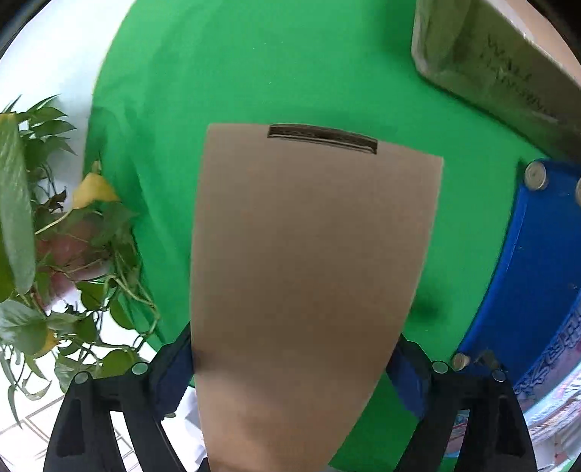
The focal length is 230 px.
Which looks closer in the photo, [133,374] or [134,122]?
[133,374]

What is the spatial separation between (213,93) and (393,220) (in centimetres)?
13.3

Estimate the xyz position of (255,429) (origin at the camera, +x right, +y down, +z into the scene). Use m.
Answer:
(-0.018, 0.100, 0.089)

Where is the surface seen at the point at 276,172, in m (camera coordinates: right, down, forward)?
(-0.004, -0.019, 0.067)

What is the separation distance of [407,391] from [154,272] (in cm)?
21.9

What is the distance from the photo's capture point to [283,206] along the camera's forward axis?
68 mm

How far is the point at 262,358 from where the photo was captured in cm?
7.9

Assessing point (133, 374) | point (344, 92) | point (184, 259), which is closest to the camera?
point (133, 374)

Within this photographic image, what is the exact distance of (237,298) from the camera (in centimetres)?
7.6

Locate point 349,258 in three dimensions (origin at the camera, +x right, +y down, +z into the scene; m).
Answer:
(0.018, 0.007, 0.068)

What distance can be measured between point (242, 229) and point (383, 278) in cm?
4.6

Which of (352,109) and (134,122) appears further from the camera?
(134,122)

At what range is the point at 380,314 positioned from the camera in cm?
7.0

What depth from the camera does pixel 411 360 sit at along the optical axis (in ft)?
0.235

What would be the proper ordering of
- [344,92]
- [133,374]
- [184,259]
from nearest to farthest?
[133,374], [344,92], [184,259]

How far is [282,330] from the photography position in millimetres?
75

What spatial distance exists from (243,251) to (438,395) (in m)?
0.083

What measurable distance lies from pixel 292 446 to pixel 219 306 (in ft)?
0.312

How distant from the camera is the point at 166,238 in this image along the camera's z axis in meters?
0.172

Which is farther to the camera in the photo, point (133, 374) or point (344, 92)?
point (344, 92)

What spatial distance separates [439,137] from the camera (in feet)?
0.262

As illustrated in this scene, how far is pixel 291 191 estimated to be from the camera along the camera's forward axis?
67 millimetres
